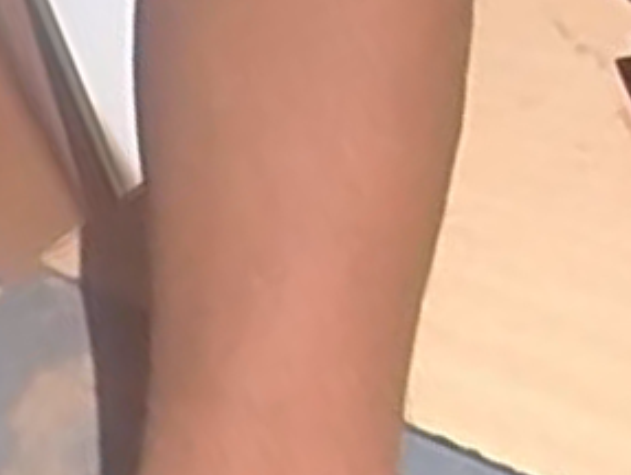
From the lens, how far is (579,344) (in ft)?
1.574

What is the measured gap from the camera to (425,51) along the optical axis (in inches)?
14.70

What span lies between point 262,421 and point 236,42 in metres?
0.097

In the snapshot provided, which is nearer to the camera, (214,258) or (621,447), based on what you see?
(214,258)

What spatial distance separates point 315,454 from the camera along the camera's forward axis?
1.063 feet

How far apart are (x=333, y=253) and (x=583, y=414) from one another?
5.64 inches

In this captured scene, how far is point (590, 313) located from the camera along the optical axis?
1.616 ft

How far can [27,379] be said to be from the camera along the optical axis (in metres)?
0.501

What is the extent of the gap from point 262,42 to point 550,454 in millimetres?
159

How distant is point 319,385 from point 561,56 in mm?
324

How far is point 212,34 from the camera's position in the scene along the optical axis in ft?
1.219

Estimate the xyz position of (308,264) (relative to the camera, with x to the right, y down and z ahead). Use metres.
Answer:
(-0.001, 0.006, 0.342)

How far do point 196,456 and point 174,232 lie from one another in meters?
0.061

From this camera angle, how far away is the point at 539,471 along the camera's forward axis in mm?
438

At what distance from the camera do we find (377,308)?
0.346 m

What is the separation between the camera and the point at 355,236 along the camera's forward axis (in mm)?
349

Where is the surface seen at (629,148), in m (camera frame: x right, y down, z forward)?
(0.119, -0.034, 0.567)

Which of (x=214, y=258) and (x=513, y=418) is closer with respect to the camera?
(x=214, y=258)

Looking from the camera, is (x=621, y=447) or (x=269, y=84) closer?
(x=269, y=84)

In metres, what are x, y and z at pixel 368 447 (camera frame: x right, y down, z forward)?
(0.012, 0.046, 0.332)

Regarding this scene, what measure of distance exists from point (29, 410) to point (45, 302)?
0.209 ft
